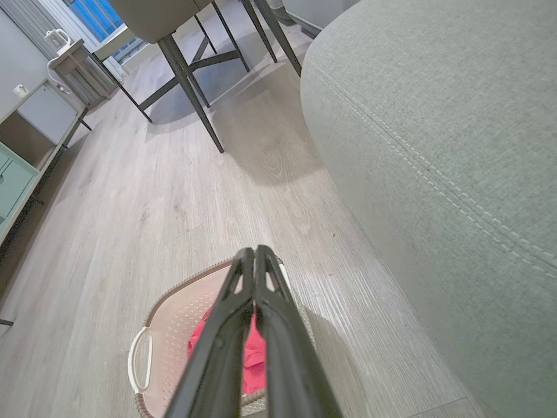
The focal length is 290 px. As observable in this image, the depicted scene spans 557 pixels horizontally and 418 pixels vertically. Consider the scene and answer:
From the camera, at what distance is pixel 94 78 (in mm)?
2830

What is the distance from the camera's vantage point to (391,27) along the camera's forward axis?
0.342 meters

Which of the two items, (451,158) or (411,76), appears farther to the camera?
(411,76)

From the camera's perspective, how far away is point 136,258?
918 mm

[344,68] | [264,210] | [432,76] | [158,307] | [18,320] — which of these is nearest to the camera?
[432,76]

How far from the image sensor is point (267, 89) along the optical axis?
48.84 inches

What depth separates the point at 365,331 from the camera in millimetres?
495

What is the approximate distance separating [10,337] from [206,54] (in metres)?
1.905

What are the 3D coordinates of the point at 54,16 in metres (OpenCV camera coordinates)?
(-2.379, -2.060, 2.735)

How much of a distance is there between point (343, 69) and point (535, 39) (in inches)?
7.42

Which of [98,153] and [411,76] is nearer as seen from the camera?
[411,76]

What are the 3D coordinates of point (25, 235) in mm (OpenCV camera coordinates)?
(-1554, 164, 1590)

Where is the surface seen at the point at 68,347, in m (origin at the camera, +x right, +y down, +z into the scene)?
(-0.642, 0.425, 0.804)

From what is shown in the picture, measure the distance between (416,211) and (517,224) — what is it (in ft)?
0.248

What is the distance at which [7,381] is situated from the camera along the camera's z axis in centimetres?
83.8

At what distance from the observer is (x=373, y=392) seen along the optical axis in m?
0.437

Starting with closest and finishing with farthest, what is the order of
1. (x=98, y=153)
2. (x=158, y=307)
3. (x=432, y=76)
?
(x=432, y=76) < (x=158, y=307) < (x=98, y=153)

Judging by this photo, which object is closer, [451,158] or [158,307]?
[451,158]

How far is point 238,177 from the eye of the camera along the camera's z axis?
937 millimetres

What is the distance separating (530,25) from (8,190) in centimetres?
208.0

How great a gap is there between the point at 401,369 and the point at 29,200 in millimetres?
2422

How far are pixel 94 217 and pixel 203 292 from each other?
40.61 inches

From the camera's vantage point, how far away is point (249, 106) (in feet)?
4.009
